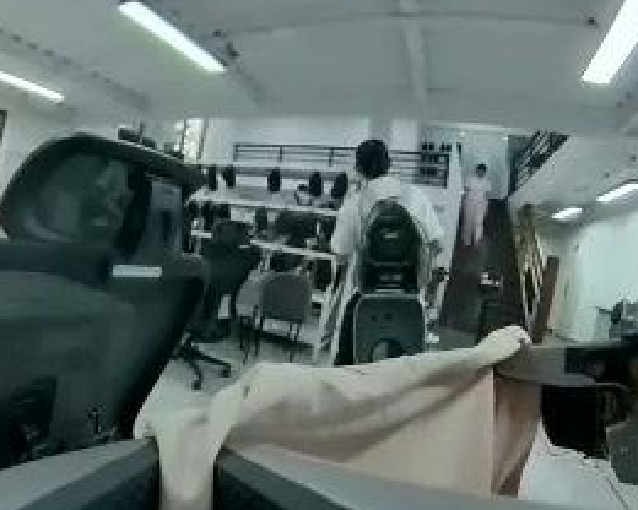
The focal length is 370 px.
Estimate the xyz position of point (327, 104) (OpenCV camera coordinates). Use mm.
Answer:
(160, -1706, 4181)

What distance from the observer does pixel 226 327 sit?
245.8 cm

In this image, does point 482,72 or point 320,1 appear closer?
point 320,1

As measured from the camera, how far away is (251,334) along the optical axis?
11.648ft

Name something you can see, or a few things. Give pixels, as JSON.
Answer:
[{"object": "bare backrest", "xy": [45, 354]}, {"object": "cloth", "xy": [342, 415]}]

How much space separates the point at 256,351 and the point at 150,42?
3261 millimetres

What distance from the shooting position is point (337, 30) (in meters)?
2.961

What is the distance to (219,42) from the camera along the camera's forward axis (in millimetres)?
3139

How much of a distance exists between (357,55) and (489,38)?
117.4cm

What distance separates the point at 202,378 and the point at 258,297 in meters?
1.034

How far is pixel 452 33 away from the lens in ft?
9.259

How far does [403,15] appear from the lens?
2399mm

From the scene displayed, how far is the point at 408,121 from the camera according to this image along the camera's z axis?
4.111m

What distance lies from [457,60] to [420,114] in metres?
0.797

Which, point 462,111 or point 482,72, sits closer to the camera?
point 482,72

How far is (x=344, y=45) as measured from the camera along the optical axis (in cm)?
320.7

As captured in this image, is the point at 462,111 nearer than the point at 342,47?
No

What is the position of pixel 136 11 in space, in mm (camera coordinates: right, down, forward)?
(-1130, -1710, 2043)
